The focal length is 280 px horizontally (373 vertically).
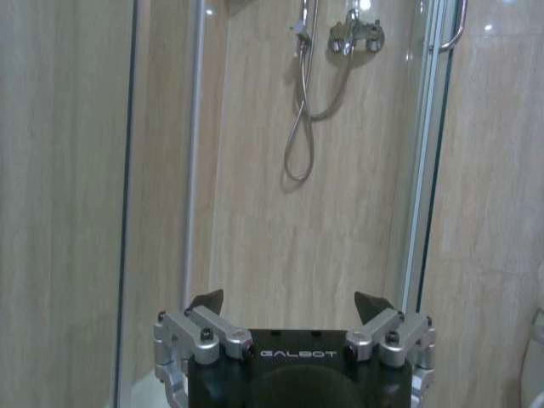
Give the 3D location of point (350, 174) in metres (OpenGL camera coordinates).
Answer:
(0.288, 0.093, -1.082)

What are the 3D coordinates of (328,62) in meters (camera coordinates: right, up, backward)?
(0.206, 0.433, -1.106)

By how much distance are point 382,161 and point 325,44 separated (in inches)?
16.57

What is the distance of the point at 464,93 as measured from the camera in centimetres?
96.3

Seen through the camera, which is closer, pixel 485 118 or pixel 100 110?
pixel 100 110

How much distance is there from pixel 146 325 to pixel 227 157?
604mm

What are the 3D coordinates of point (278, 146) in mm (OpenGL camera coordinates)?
(6, 189, -1170)

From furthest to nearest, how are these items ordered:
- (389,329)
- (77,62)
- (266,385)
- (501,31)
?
(501,31), (77,62), (389,329), (266,385)

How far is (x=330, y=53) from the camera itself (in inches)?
43.47

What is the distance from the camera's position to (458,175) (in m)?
0.972

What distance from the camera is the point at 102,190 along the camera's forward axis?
0.740 meters

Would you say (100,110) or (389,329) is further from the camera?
(100,110)

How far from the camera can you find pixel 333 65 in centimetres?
110.0

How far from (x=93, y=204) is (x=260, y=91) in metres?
0.727

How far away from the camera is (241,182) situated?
1.222 metres

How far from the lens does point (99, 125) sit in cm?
71.9

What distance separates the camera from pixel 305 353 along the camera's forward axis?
13.9 centimetres

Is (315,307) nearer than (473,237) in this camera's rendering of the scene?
No

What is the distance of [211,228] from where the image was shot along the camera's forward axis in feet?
4.122

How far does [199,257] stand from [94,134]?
0.593 metres

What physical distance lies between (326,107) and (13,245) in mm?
988

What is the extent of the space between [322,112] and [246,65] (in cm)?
37.7

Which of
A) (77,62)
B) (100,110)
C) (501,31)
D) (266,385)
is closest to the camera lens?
(266,385)
